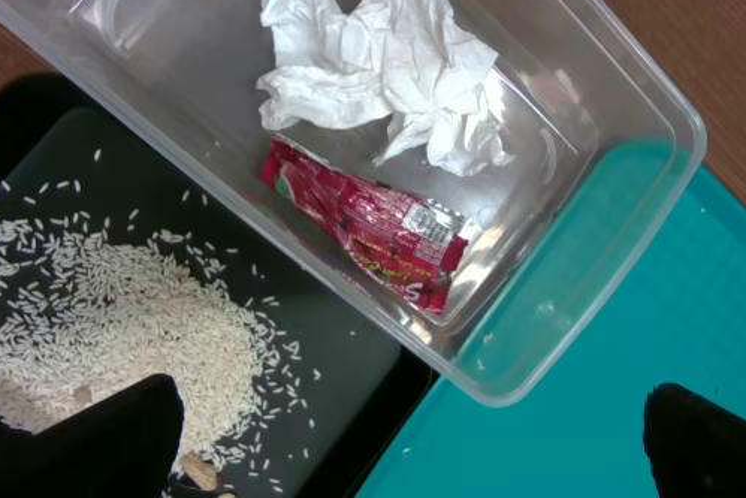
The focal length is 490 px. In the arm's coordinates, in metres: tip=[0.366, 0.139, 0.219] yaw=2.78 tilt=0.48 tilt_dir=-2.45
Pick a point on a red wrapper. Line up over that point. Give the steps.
Red wrapper: pixel (395, 231)
Going straight down, the gripper lands at: (344, 292)
Gap right in the picture ≈ 0.040 m
Gap up in the picture ≈ 0.024 m
Picture right, in the arm's axes = (cos(yaw), sin(yaw)) = (cos(2.78), sin(2.78)) = (-0.935, 0.354)
Picture up, in the arm's axes = (-sin(yaw), cos(yaw)) = (-0.354, -0.935)
Move = gap right × picture right + gap up × picture up = 0.040 × (-0.935, 0.354) + 0.024 × (-0.354, -0.935) = (-0.046, -0.008) m
Goal = tip + move = (0.366, 0.139) + (-0.046, -0.008) = (0.320, 0.131) m
Distance to move = √((-0.046)² + (-0.008)²) = 0.047 m
Lined up before moving (within 0.02 m)? 0.047 ≥ 0.02, so no
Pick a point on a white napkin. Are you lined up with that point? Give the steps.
White napkin: pixel (381, 62)
Going straight down, the gripper lands at: (344, 292)
Gap right in the picture ≈ 0.024 m
Gap up in the picture ≈ 0.117 m
Picture right, in the arm's axes = (cos(yaw), sin(yaw)) = (cos(2.78), sin(2.78)) = (-0.935, 0.354)
Picture up, in the arm's axes = (-sin(yaw), cos(yaw)) = (-0.354, -0.935)
Move = gap right × picture right + gap up × picture up = 0.024 × (-0.935, 0.354) + 0.117 × (-0.354, -0.935) = (-0.064, -0.101) m
Goal = tip + move = (0.366, 0.139) + (-0.064, -0.101) = (0.302, 0.038) m
Distance to move = √((-0.064)² + (-0.101)²) = 0.120 m
Lined up (within 0.02 m)? 0.120 ≥ 0.02, so no
